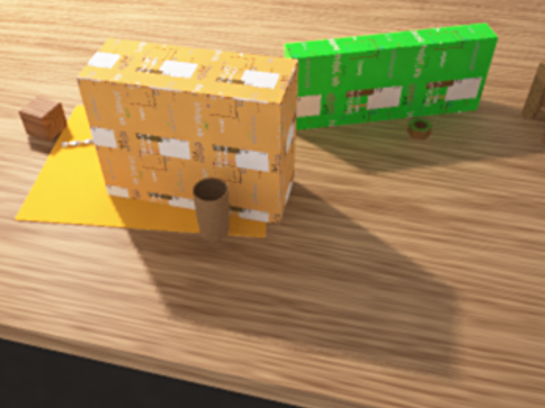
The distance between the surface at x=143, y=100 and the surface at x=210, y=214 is 13.2 cm.
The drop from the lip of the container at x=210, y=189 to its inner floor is 5.6 cm.
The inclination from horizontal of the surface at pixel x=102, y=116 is 90 deg.
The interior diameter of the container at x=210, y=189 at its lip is 3.4 cm.
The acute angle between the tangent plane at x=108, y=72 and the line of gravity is 89 deg.
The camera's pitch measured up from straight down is 45 deg.
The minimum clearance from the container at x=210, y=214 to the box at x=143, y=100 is 0.8 cm.
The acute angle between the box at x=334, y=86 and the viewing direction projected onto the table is 81 deg.
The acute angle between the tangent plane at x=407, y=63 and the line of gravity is 0 deg.
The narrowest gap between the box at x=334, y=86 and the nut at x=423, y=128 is 1.9 cm.
